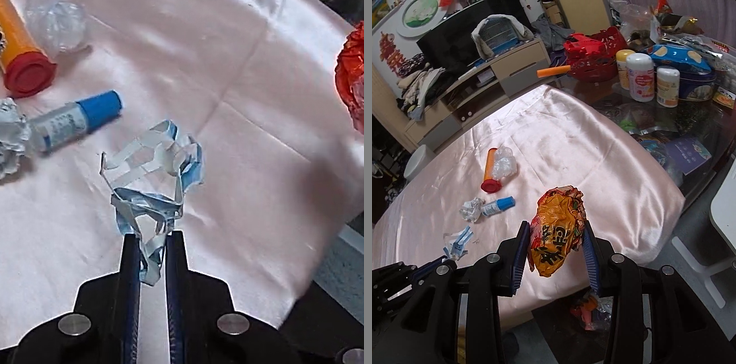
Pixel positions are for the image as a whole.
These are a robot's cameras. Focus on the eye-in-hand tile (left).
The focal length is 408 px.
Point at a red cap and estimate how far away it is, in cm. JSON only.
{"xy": [30, 74], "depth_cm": 23.8}
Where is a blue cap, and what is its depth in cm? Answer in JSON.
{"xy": [101, 107], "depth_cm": 23.4}
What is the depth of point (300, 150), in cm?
24.4
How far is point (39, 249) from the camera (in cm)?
19.3
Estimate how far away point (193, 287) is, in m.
0.095
